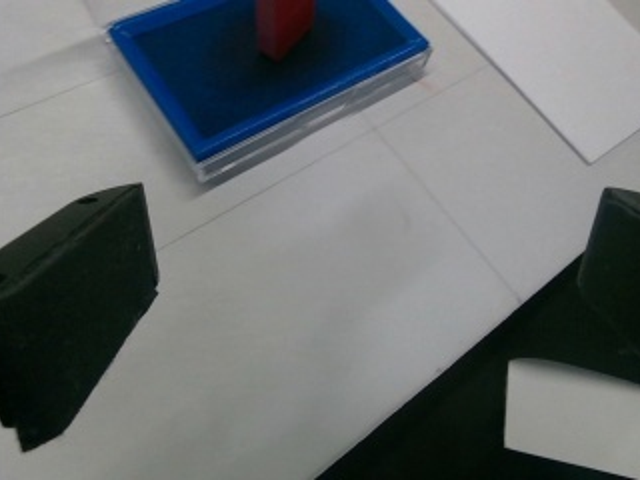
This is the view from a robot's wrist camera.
Work out how far pixel x=587, y=91 is from pixel x=271, y=273. Report lengths in mm. A rough figure will do. 205
Work out how far pixel x=415, y=147 is from pixel x=131, y=401. Report lengths in mm. A rough figure will do. 163
Work out how far pixel x=481, y=297 is from pixel x=519, y=361. Report lengths in mm. A rough figure will do. 30
closer to camera: pixel x=131, y=401 or pixel x=481, y=297? pixel x=131, y=401
Depth of pixel x=587, y=91 from the viewer in mm? A rough figure will do. 237
